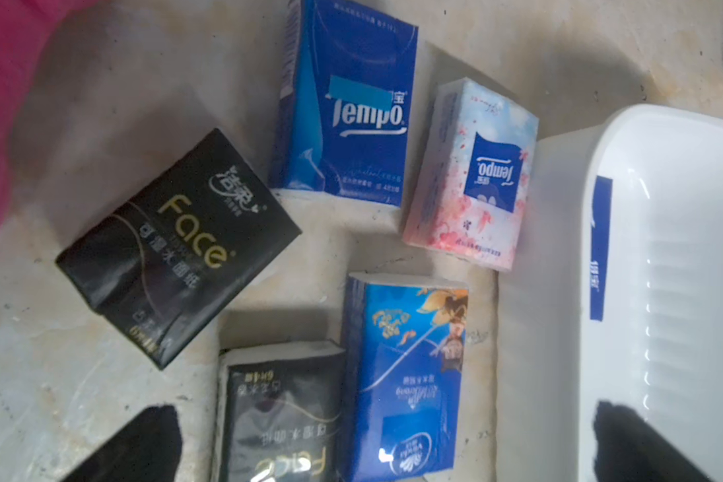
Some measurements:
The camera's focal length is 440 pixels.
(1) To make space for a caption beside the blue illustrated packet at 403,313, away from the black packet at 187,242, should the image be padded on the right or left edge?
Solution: right
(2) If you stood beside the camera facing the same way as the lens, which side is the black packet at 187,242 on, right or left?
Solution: left
